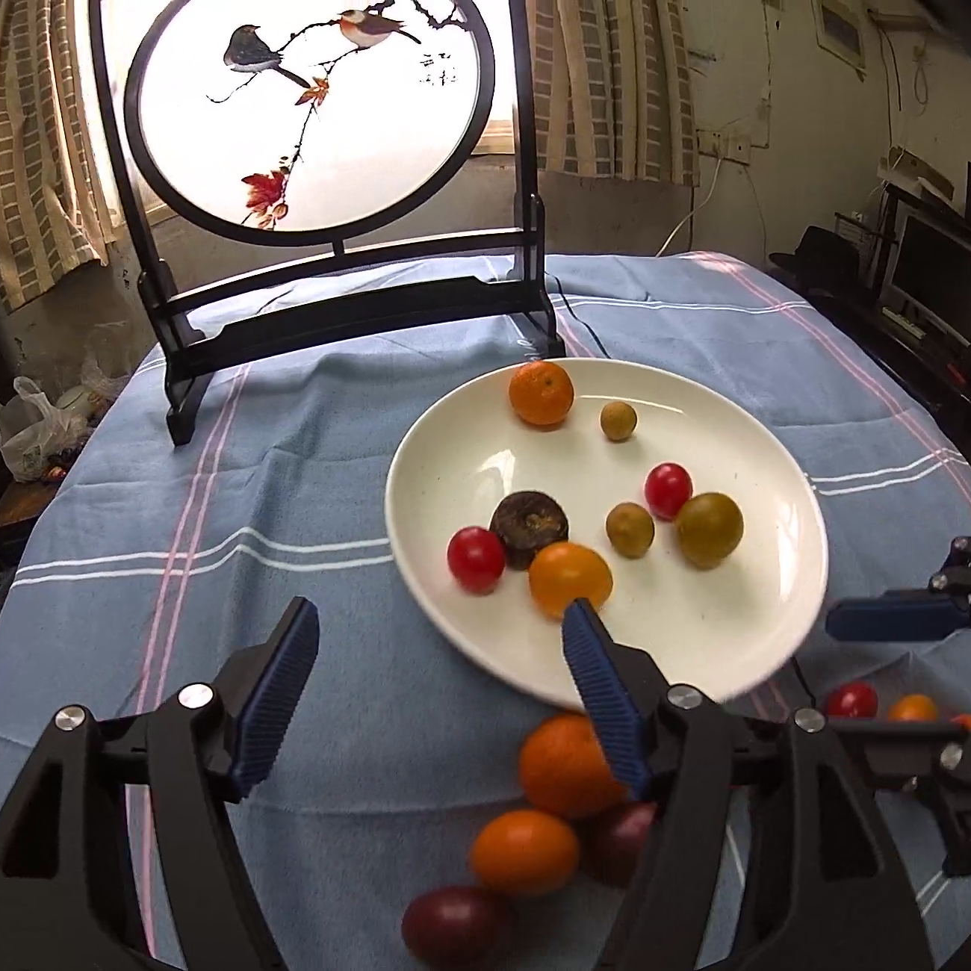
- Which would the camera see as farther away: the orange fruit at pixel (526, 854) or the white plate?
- I think the white plate.
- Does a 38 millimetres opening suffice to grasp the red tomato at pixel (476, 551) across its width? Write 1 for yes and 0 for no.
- 1
